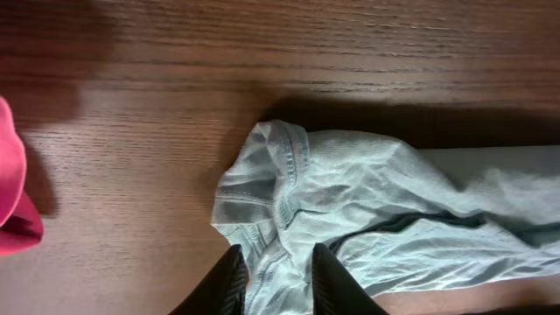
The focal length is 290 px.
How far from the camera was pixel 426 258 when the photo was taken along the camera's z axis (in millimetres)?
207

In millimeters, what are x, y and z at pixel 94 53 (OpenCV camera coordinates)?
(-68, -38, 104)

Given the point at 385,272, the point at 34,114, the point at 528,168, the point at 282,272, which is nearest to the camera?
the point at 34,114

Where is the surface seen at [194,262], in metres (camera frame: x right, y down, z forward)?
(-0.064, 0.077, 0.209)

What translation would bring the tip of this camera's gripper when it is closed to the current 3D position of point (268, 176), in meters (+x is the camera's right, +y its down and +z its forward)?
(-0.005, -0.025, 0.045)

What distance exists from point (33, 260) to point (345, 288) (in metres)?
0.215

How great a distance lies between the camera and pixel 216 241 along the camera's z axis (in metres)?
0.195

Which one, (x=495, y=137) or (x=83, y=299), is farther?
(x=83, y=299)

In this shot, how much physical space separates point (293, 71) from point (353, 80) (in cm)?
2.8

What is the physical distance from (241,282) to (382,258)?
0.142 m

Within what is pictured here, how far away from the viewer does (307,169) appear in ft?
0.419

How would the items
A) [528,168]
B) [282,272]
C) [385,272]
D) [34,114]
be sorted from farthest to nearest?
[385,272] → [282,272] → [528,168] → [34,114]

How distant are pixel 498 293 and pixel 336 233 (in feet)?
1.077

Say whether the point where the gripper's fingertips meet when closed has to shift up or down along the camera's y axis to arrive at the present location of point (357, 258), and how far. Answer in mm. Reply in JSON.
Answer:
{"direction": "down", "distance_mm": 34}

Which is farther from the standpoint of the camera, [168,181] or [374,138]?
[168,181]

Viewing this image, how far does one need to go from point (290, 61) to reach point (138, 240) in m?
0.149

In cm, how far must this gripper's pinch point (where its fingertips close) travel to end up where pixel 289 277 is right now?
12.7

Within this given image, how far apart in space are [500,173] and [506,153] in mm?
15

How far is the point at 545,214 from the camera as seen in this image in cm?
15.8

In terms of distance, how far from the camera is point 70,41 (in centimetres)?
10.0

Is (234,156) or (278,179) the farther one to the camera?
(234,156)

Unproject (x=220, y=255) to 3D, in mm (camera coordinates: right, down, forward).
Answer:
(-44, 72, 208)

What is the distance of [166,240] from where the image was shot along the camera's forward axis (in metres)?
0.187

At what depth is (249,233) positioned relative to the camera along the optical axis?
0.163m

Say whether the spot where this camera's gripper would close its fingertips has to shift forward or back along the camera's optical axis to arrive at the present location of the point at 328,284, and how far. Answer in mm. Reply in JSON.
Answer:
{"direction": "back", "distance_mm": 28}

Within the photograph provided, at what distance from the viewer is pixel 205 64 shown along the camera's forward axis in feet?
0.367

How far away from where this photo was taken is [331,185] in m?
0.144
